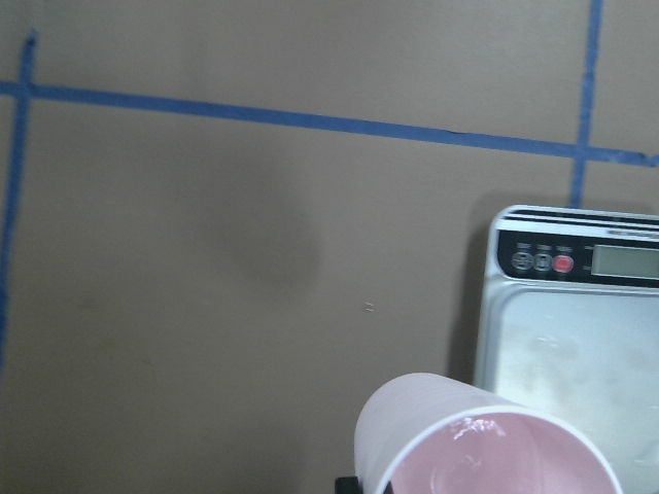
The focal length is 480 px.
| the spot at pixel (354, 95) depth estimate (cm) | 34.2 |
| the spot at pixel (373, 213) camera range (cm) | 34.6 |
| the spot at pixel (354, 345) camera range (cm) | 35.0 |
| measured depth of the spot at pixel (56, 311) (cm) | 33.7 |
